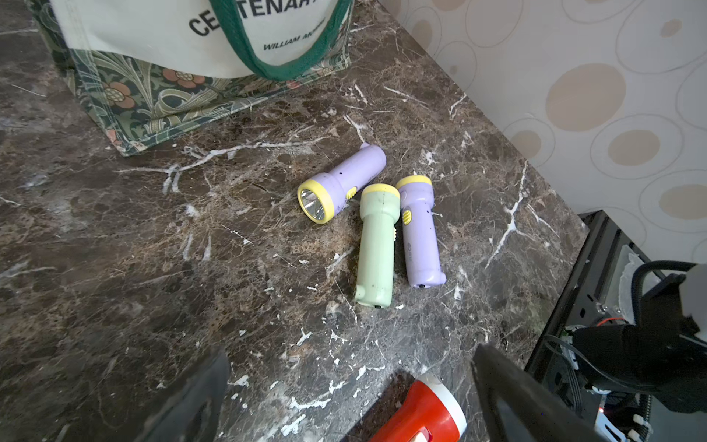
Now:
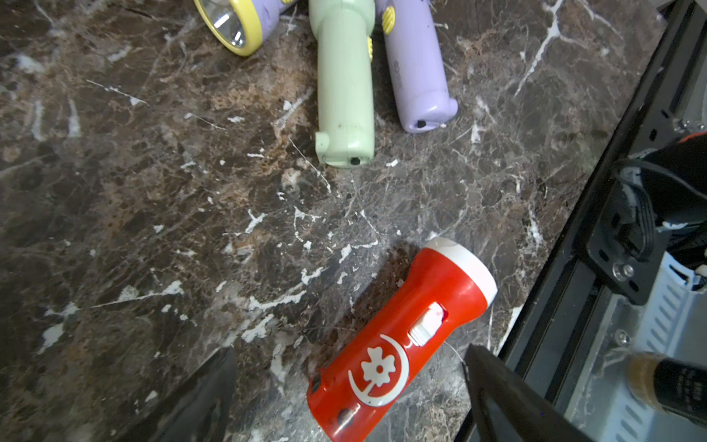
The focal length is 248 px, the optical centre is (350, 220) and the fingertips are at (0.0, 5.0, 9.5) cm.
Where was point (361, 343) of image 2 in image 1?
out of view
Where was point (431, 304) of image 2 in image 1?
[420, 428]
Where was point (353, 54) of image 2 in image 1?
[385, 241]
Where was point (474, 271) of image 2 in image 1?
[451, 407]
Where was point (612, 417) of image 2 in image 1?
out of view
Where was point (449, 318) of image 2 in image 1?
[433, 440]
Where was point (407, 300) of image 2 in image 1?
[404, 422]
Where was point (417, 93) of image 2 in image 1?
[421, 269]
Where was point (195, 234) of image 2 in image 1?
[264, 341]
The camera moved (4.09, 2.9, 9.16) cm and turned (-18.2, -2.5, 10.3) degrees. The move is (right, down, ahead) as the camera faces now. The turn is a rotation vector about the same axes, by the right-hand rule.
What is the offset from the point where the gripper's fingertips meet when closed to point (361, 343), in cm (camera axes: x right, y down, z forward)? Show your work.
Same point in image 1: out of view, so can't triangulate
Depth ≈ 13.5 cm
Right of the camera ≈ 0.6 cm
Down from the camera ≈ 6.2 cm
From the fingertips = (right, down, depth) - fingertips = (0.6, 6.2, 13.5) - (0.0, 5.0, 9.5) = (0.6, 1.2, 4.0) cm
If I closed now, would that point be between the fingertips? no
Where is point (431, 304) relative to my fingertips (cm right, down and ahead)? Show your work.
Same point in image 1: (420, 428)
Lens distortion: small
With the camera's turn undone = (420, 428) rotated by (18.2, 2.5, -10.3) degrees = (443, 308)
Disparity in x = 443 - 431 = 12 px
Pixels from centre = 443 - 350 = 93 px
Depth = (focal length * move right - pixels from centre * move ahead) / disparity = (248 * 4.09 - 93 * 9.16) / 12 = (1014.32 - 851.88) / 12 = 162.44 / 12 = 13.5 cm
Right of the camera ≈ 4.4 cm
Down from the camera ≈ 4.3 cm
From the fingertips = (right, down, depth) - fingertips = (4.4, 4.3, 13.5) - (0.0, 5.0, 9.5) = (4.4, -0.7, 4.0) cm
If I closed now, would that point be between the fingertips? no
